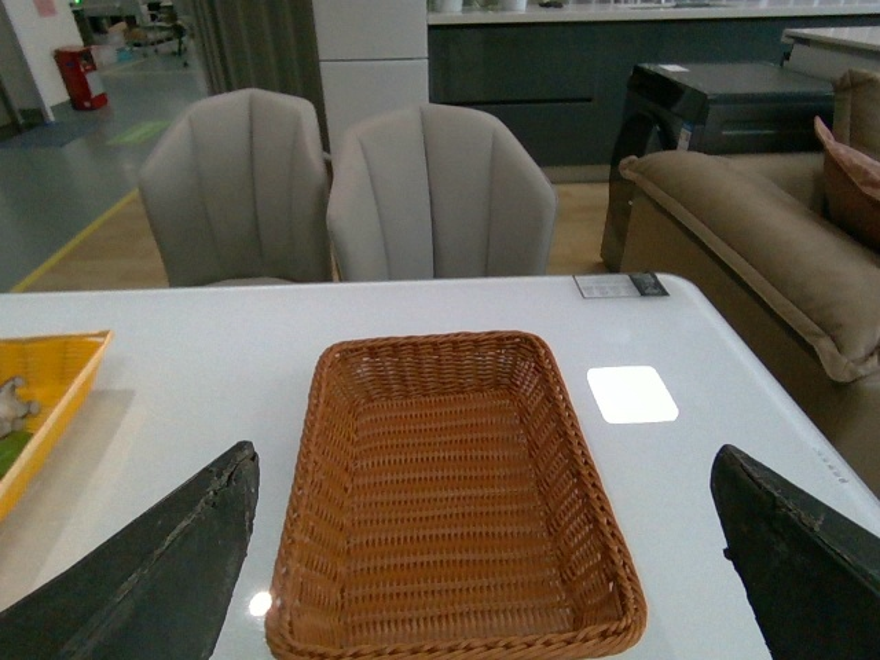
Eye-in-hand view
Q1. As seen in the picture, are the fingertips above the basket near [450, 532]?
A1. Yes.

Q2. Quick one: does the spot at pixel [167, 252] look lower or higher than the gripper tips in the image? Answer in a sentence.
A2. In the image, the spot at pixel [167, 252] appears higher than the gripper tips.

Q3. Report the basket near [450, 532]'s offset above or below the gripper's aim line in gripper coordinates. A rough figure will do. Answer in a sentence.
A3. The up/down offset of the basket near [450, 532] from the tool axis, in the gripper's own frame, is 12 inches down.

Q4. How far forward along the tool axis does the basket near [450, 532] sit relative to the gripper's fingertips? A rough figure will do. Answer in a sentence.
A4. The axial distance from the jaws to the basket near [450, 532] is 10 inches.

